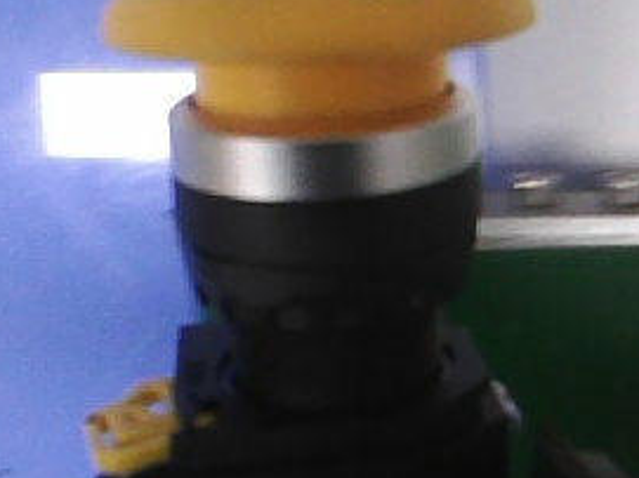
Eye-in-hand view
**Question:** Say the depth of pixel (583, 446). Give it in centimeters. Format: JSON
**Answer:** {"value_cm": 18.7}

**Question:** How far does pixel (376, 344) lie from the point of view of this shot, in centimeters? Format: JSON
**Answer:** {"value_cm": 10.9}

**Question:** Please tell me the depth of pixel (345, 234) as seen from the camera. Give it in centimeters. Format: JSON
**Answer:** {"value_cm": 10.2}

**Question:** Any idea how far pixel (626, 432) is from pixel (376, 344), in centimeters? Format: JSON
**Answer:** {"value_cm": 9.3}

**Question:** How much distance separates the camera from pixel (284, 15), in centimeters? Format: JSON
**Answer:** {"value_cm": 9.8}

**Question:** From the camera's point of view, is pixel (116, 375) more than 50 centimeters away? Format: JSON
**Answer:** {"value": false}

